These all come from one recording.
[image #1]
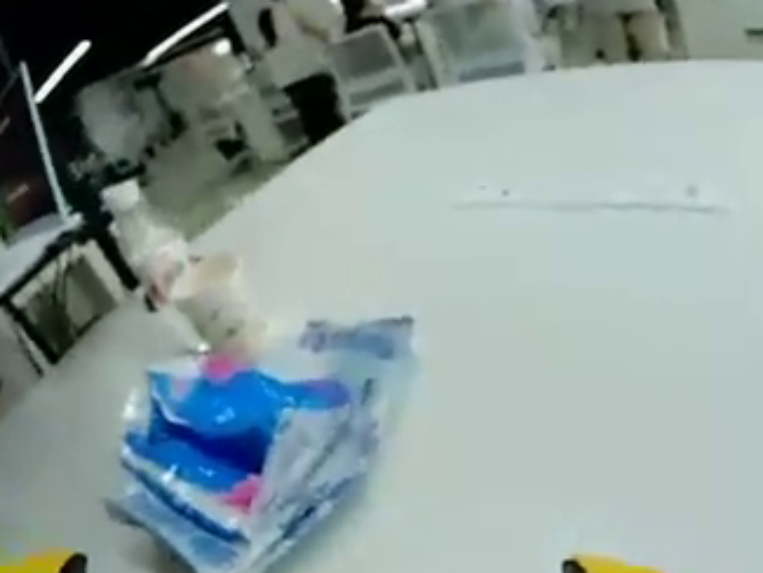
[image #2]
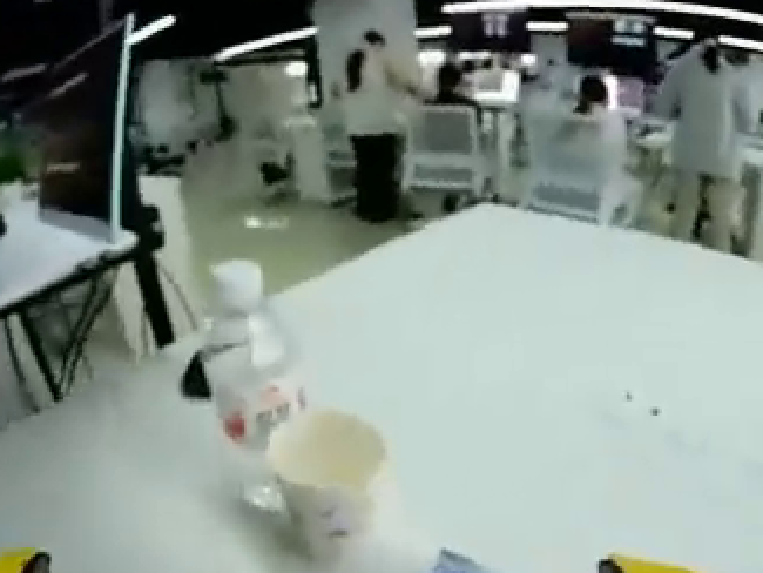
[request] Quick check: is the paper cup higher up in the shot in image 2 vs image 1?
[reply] no
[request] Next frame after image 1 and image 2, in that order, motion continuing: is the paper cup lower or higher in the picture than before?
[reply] lower
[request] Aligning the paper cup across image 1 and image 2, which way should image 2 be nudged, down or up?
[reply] up
